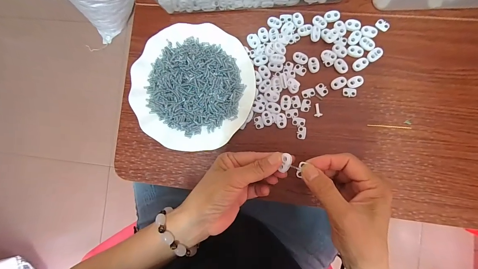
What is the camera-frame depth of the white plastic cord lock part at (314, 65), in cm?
33.2
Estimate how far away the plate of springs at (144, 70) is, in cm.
34.0
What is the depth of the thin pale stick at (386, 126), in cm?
32.1
